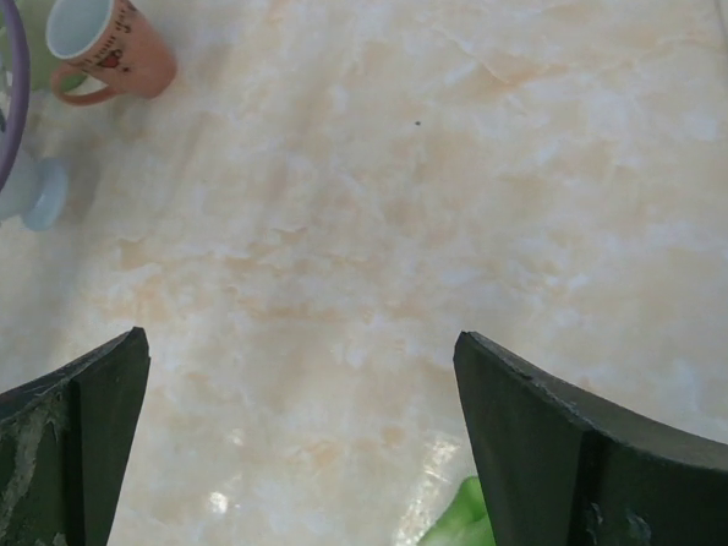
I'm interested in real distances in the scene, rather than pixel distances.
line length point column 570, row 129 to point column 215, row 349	28.3 cm
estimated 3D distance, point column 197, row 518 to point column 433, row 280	23.7 cm
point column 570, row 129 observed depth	33.6 cm
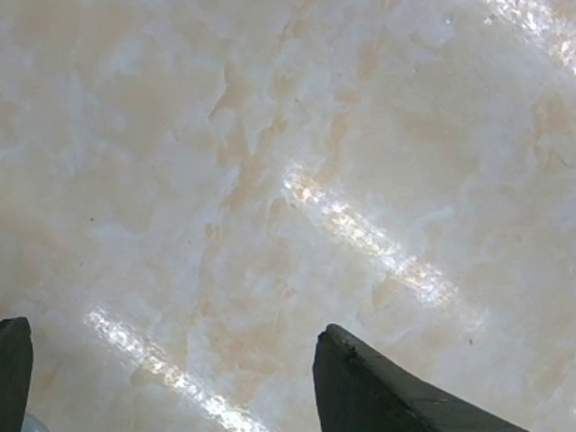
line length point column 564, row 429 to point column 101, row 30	32.1 cm
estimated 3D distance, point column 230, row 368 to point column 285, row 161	11.6 cm
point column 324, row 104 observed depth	32.7 cm
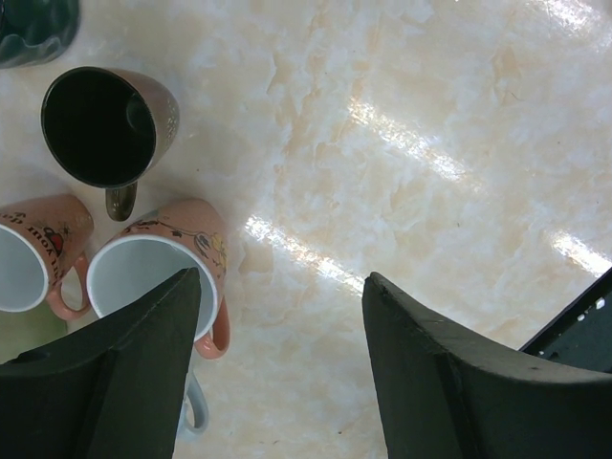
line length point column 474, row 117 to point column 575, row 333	21.4 cm
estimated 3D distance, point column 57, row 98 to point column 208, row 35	11.2 cm
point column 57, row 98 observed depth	22.0 cm
